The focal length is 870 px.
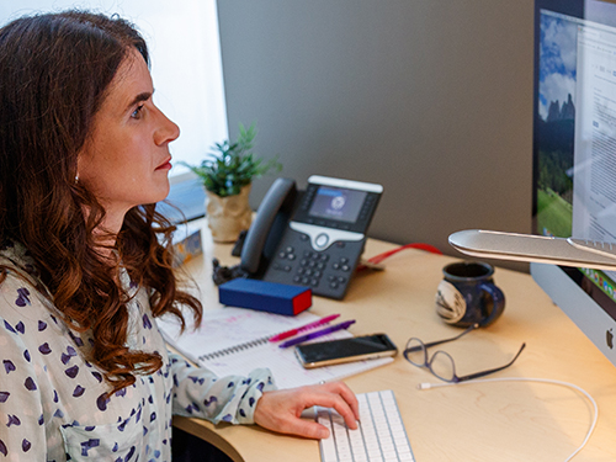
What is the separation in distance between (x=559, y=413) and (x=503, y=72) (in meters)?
0.67

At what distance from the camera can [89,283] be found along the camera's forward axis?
1047 millimetres

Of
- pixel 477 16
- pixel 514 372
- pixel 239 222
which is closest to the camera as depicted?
pixel 514 372

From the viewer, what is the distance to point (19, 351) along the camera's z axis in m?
0.94

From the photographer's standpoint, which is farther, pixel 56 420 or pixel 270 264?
pixel 270 264

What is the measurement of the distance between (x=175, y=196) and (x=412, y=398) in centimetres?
107

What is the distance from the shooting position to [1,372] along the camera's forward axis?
3.05ft

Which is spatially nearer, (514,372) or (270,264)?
(514,372)

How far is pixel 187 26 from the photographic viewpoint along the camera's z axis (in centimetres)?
199

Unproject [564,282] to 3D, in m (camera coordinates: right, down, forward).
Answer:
(0.38, 0.08, 1.25)

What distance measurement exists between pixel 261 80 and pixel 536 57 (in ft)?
2.79

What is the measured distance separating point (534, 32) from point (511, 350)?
1.62ft

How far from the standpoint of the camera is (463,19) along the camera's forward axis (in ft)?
5.06

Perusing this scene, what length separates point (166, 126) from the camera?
111 cm

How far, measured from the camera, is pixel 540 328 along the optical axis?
4.42ft

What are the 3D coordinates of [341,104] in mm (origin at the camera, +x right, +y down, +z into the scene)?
(74, -269, 1841)

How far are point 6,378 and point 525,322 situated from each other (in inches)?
31.2

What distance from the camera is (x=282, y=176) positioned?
2047mm

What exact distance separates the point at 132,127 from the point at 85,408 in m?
0.33

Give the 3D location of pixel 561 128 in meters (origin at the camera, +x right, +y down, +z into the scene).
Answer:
(0.36, -0.15, 1.21)

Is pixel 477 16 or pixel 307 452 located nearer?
pixel 307 452

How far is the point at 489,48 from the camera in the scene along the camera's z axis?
59.8 inches

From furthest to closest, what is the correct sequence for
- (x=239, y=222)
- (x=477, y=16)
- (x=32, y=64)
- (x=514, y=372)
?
(x=239, y=222)
(x=477, y=16)
(x=514, y=372)
(x=32, y=64)
